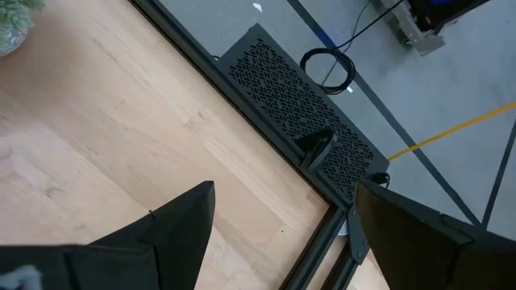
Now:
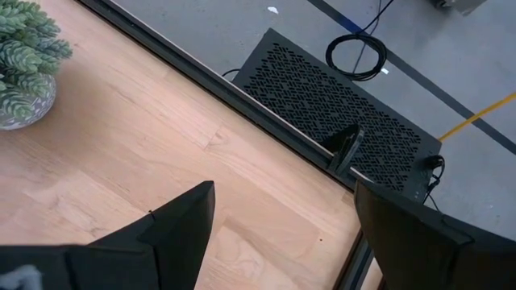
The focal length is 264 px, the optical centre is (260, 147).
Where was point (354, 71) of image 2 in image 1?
[323, 83]
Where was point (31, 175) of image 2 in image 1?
out of view
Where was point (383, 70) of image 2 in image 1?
[348, 88]
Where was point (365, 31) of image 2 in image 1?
[339, 48]
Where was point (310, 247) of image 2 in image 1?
[272, 237]
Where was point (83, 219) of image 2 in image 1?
[39, 177]
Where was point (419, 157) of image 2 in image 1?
[369, 172]
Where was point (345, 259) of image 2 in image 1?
[301, 252]
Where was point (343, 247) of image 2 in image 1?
[301, 241]
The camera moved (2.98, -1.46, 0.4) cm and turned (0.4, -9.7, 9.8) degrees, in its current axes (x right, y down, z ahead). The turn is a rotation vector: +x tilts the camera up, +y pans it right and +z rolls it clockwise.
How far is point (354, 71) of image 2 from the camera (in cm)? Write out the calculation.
In image 1: (323, 83)
Lens distortion: small
With the camera's turn undone = (323, 83) rotated by (-0.4, 9.7, -9.8) degrees = (360, 67)
Shift in x = 360 − 354 = 6 px, too small to triangulate
Estimated depth ≈ 142.7 cm
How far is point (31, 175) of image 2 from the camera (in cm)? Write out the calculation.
In image 1: out of view, so can't triangulate
Estimated depth ≈ 28.3 cm
